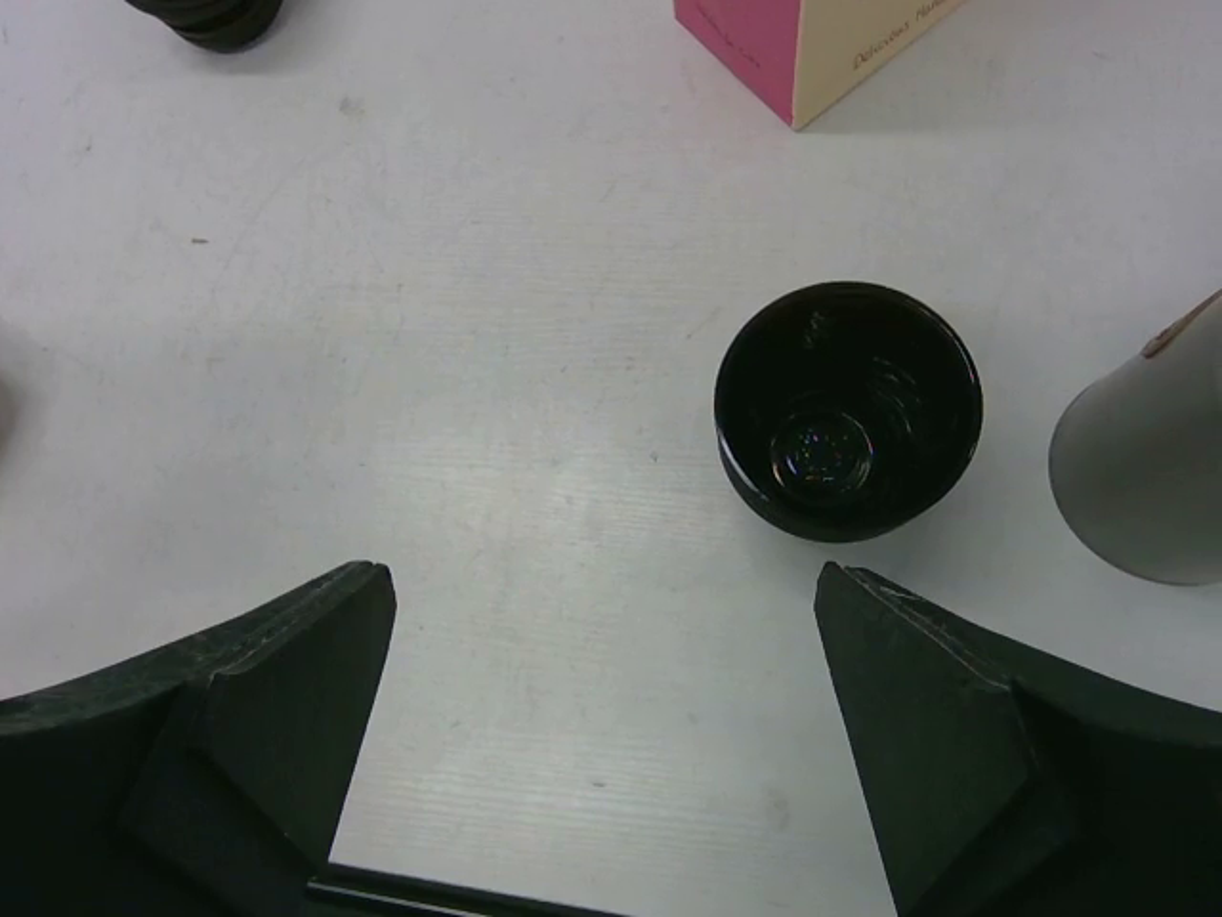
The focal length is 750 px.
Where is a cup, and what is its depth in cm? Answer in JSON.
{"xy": [846, 402], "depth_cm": 32.6}
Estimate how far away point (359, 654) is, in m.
0.14
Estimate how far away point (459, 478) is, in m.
0.41
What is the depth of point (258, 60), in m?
0.50
